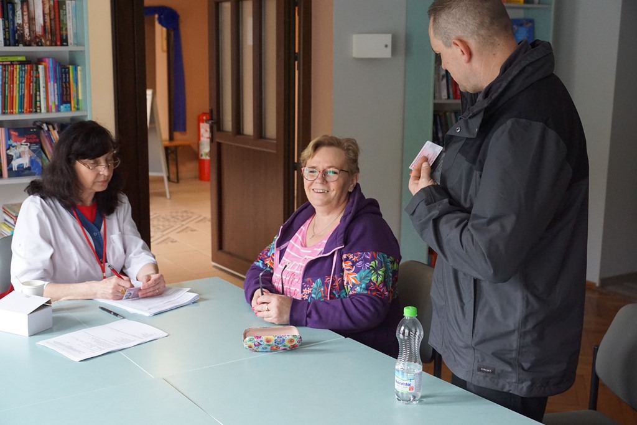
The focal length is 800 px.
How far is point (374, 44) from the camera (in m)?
5.03
